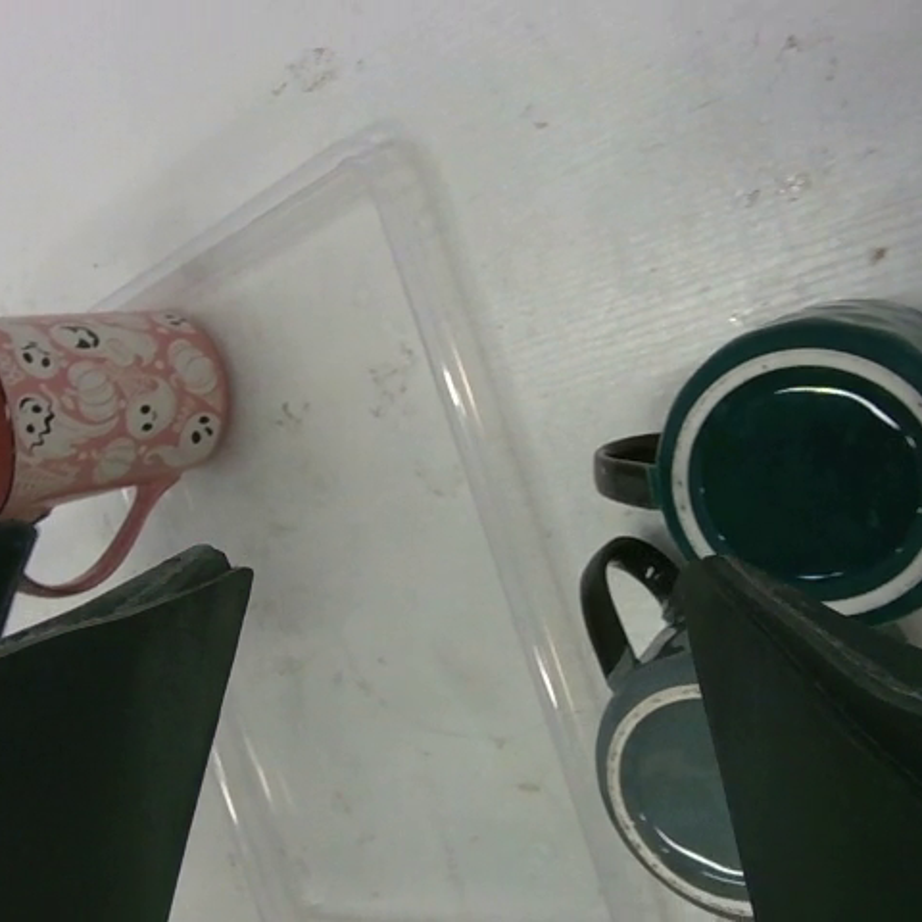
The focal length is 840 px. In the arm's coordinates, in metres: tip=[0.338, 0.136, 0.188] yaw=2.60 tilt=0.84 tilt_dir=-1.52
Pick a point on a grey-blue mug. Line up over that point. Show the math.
Grey-blue mug: at (679, 798)
Where the gripper would land: (652, 462)
Error right in the picture: about 0.014 m
Error up in the picture: about -0.098 m
Picture right, in the arm's axes = (cos(yaw), sin(yaw)) = (cos(2.60), sin(2.60)) = (-0.857, 0.516)
Picture up, in the arm's axes = (-sin(yaw), cos(yaw)) = (-0.516, -0.857)
Move = error right * picture right + error up * picture up = 0.014 * (-0.857, 0.516) + (-0.098) * (-0.516, -0.857) = (0.039, 0.091) m
Target = tip + move = (0.338, 0.136) + (0.039, 0.091) = (0.377, 0.227) m
Distance to move = sqrt(0.039^2 + 0.091^2) = 0.099 m
Already lined up (within 0.02 m)? 0.099 >= 0.02, so no
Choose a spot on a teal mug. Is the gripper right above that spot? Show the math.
Teal mug: at (830, 461)
Where the gripper would land: (652, 462)
Error right in the picture: about 0.047 m
Error up in the picture: about 0.006 m
Picture right, in the arm's axes = (cos(yaw), sin(yaw)) = (cos(2.60), sin(2.60)) = (-0.857, 0.516)
Picture up, in the arm's axes = (-sin(yaw), cos(yaw)) = (-0.516, -0.857)
Move = error right * picture right + error up * picture up = 0.047 * (-0.857, 0.516) + 0.006 * (-0.516, -0.857) = (-0.043, 0.019) m
Target = tip + move = (0.338, 0.136) + (-0.043, 0.019) = (0.295, 0.155) m
Distance to move = sqrt((-0.043)^2 + 0.019^2) = 0.047 m
Lined up (within 0.02 m)? 0.047 >= 0.02, so no
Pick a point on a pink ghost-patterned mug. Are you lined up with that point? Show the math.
Pink ghost-patterned mug: at (83, 415)
Where the gripper would land: (652, 462)
Error right in the picture: about -0.250 m
Error up in the picture: about -0.007 m (measured in the arm's xy plane; from this camera angle, the point appears above the landing spot)
Picture right, in the arm's axes = (cos(yaw), sin(yaw)) = (cos(2.60), sin(2.60)) = (-0.857, 0.516)
Picture up, in the arm's axes = (-sin(yaw), cos(yaw)) = (-0.516, -0.857)
Move = error right * picture right + error up * picture up = -0.250 * (-0.857, 0.516) + (-0.007) * (-0.516, -0.857) = (0.218, -0.123) m
Target = tip + move = (0.338, 0.136) + (0.218, -0.123) = (0.556, 0.013) m
Distance to move = sqrt(0.218^2 + (-0.123)^2) = 0.250 m
Lined up (within 0.02 m)? 0.250 >= 0.02, so no
